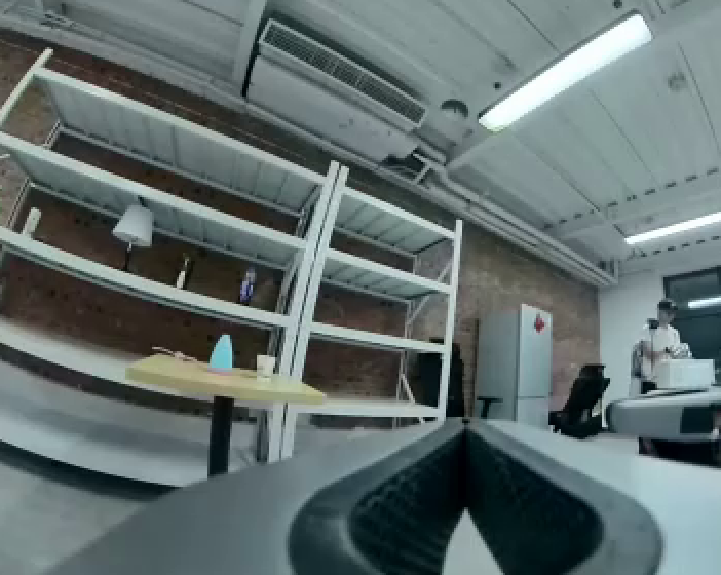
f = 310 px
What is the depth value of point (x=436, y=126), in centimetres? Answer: about 248.2 centimetres
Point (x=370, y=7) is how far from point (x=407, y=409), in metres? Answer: about 2.556 metres
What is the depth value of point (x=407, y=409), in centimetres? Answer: about 184.6 centimetres
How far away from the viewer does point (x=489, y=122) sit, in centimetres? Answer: about 180.0 centimetres
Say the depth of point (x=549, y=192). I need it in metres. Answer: about 2.866 metres
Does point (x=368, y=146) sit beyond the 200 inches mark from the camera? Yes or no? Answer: no
